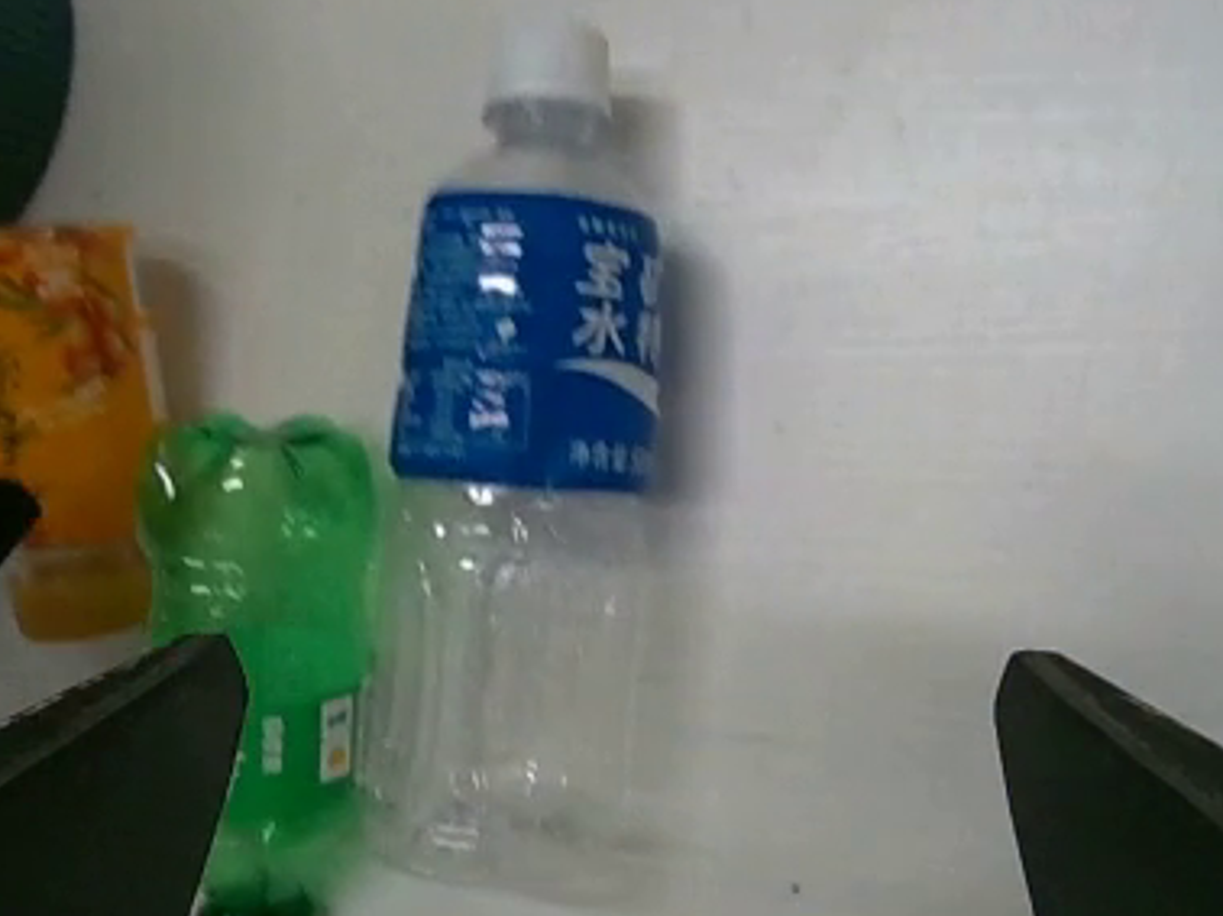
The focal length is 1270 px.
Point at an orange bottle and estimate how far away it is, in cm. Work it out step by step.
Position in the image: (27, 322)
Edges: (9, 227), (88, 637)
Apparent span = sqrt((88 - 9)**2 + (637 - 227)**2) = 418 px
Physical span ~ 12.1 cm
Distance = focal length * physical span / apparent span = 1270 * 12.1 / 418 = 36.8 cm
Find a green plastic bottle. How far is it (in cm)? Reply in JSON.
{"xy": [257, 516], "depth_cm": 32.2}
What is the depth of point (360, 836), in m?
0.375
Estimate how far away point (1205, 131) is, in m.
0.297
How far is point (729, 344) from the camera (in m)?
0.336
